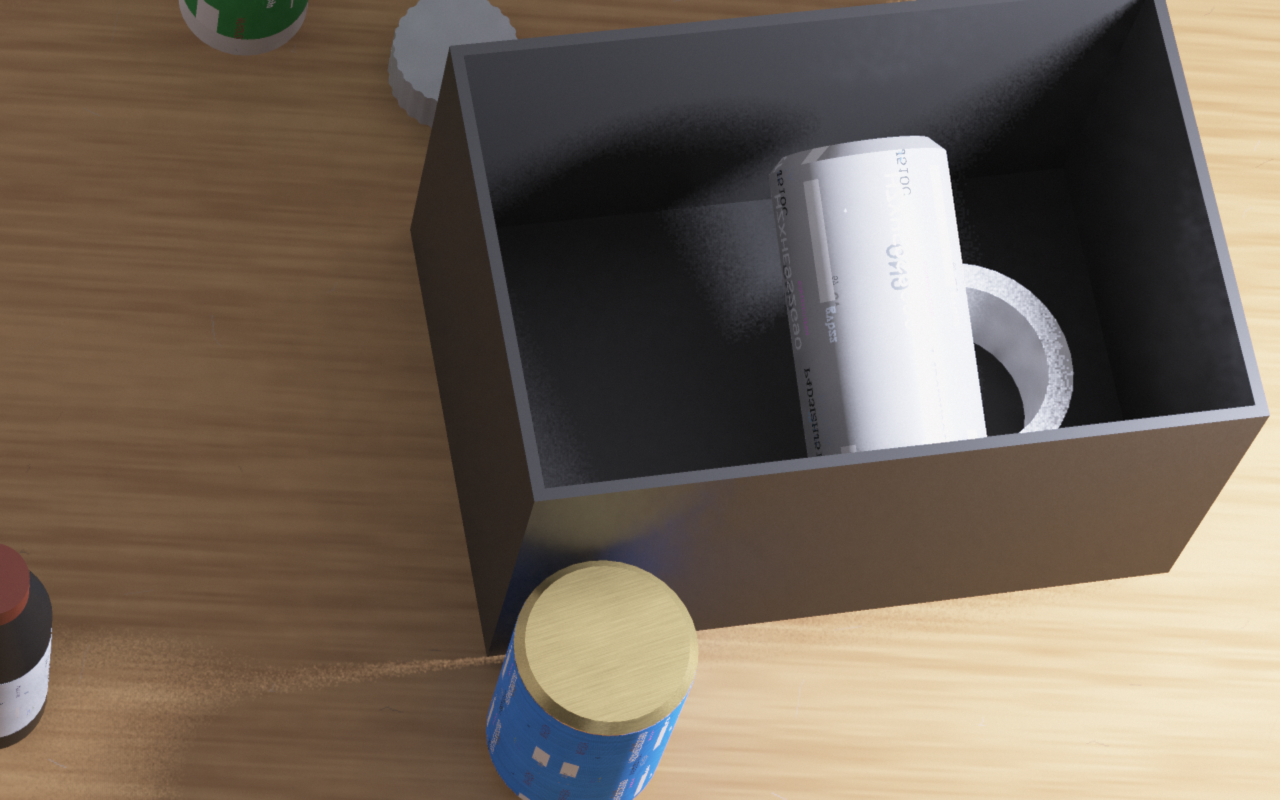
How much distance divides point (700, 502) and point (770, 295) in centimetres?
22.4

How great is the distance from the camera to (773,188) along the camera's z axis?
6.423ft

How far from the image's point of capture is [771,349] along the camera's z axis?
81.12 inches

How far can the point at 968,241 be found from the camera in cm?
209.5

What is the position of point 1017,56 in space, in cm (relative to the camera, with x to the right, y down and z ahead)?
(15.9, -14.5, 200.3)

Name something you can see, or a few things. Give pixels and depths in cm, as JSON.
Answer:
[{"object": "jar", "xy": [876, 296], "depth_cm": 192.6}]

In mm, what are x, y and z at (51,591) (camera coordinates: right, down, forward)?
(-245, 80, 1973)

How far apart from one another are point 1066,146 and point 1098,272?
0.194 ft

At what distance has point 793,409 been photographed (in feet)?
6.727

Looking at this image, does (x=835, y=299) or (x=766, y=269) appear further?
(x=766, y=269)

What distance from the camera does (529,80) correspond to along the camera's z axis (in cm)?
194.0

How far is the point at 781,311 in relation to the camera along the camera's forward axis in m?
2.069

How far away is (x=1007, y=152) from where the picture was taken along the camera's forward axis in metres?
2.090

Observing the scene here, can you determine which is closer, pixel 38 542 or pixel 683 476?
pixel 683 476

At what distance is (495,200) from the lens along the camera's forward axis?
2040mm

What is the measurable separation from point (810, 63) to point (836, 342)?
12.4cm

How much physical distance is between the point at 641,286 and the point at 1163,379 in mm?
232
